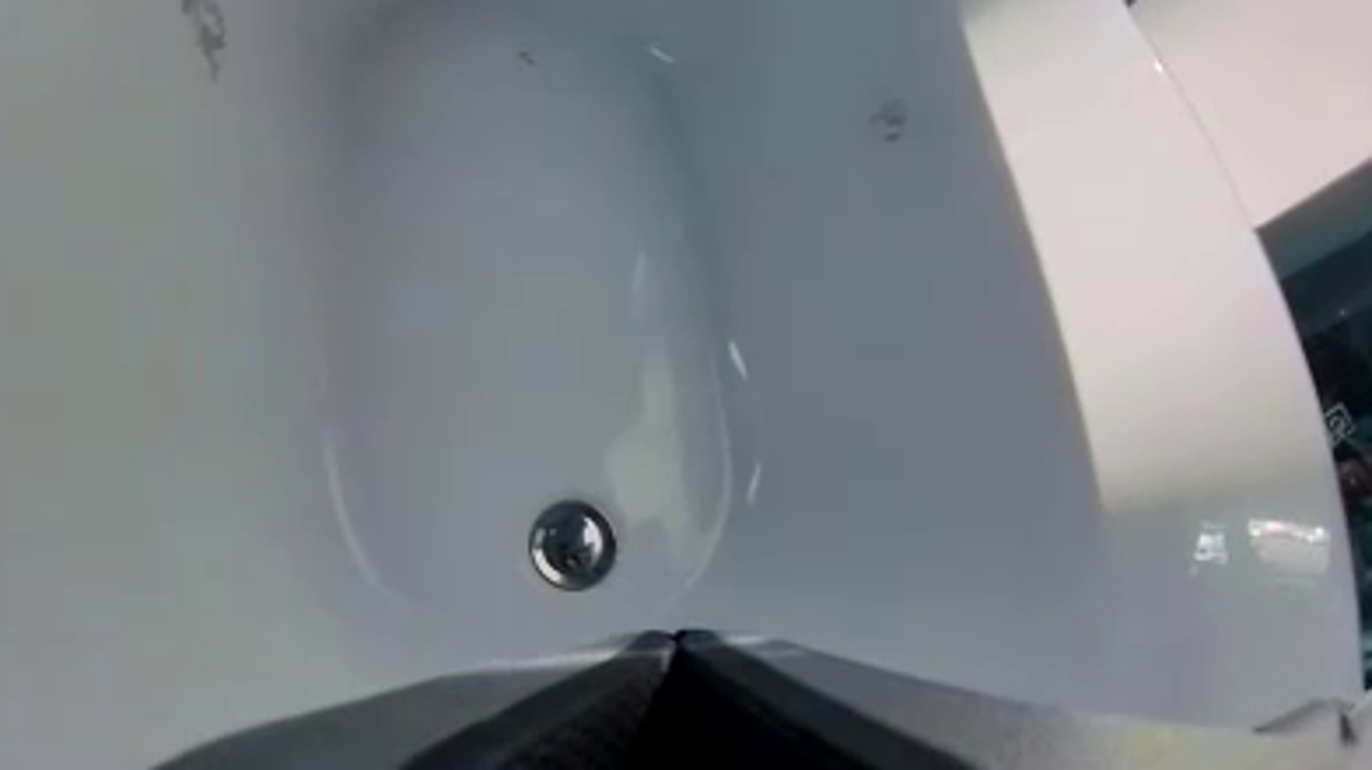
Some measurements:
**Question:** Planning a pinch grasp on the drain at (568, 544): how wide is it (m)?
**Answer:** Approx. 0.070 meters.

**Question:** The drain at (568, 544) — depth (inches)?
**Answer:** Approx. 15.4 inches.

